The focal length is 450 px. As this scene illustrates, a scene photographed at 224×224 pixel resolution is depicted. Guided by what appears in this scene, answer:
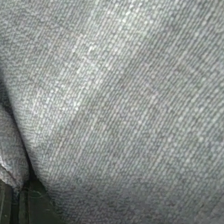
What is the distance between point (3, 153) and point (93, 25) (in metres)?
0.05

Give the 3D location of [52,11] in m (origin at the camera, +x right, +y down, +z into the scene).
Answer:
(-0.016, -0.026, 0.117)

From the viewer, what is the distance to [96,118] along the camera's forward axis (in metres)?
0.12

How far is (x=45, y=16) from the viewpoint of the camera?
119mm

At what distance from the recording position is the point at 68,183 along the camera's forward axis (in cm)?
12.4

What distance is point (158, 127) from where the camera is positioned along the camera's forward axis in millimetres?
106

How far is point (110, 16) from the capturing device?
0.354 feet

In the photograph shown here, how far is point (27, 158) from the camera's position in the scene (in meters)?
0.14

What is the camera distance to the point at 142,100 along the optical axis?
107mm

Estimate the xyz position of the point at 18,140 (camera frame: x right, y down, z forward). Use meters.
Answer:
(-0.028, 0.009, 0.132)

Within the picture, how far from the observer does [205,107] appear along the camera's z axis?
0.10m

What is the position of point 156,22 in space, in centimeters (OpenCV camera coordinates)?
(0.9, -1.9, 10.1)

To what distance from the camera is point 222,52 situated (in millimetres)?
94
